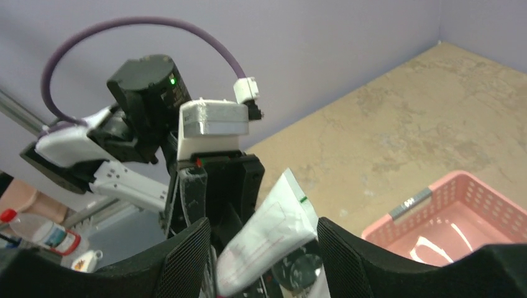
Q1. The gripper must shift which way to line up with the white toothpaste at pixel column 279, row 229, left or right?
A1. right

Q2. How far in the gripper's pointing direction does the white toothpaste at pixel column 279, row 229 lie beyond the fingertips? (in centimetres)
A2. 1.7

